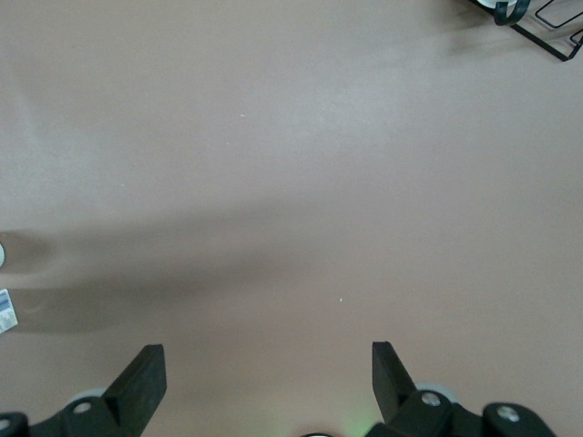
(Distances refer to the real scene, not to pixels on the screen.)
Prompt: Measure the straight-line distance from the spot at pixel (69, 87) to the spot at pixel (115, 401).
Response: 63.2 cm.

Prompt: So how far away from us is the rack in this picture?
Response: 55.4 cm.

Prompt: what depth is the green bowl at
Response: I can't answer that: there isn't a green bowl in the photo.

